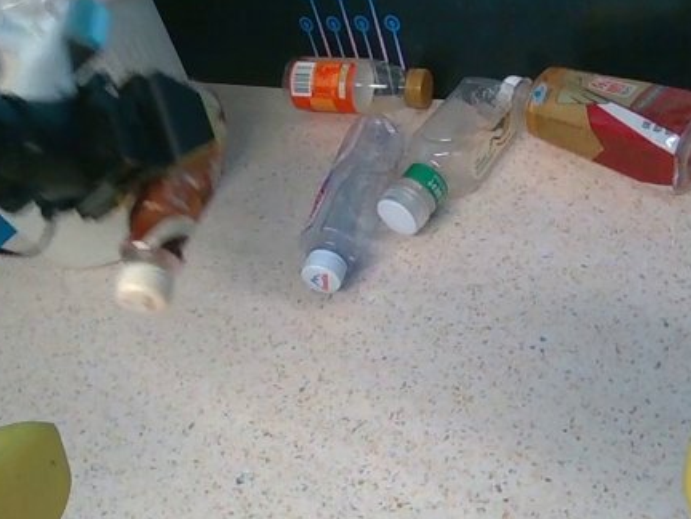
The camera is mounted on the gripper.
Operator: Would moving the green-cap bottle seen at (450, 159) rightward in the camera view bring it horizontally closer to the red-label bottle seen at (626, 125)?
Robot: yes
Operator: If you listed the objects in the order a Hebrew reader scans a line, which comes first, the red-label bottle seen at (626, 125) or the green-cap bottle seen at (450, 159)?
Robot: the red-label bottle
